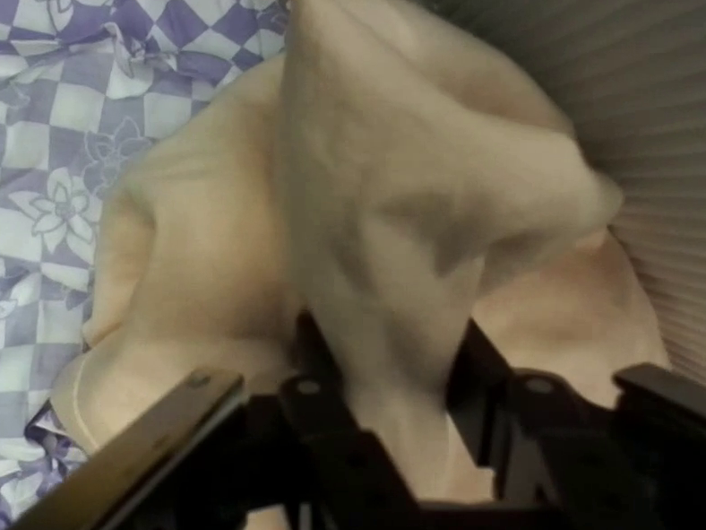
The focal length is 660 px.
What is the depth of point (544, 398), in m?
0.12
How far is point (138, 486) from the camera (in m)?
0.10
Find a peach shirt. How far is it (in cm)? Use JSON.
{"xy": [204, 264], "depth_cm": 17.3}
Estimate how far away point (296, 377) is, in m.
0.13
